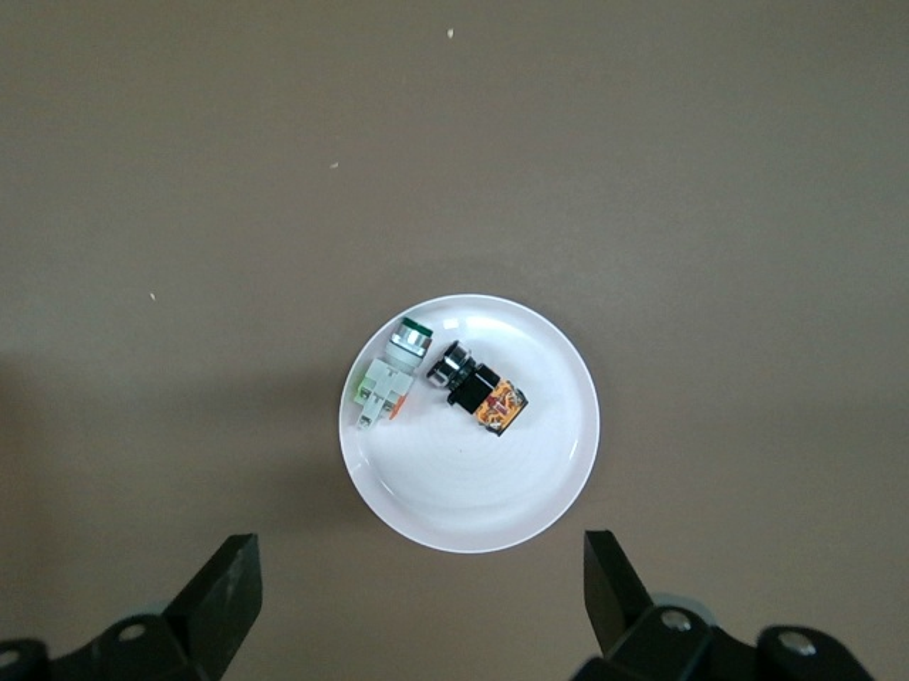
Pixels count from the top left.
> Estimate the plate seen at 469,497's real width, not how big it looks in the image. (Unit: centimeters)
18.6 cm
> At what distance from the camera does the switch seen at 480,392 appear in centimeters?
37.5 cm
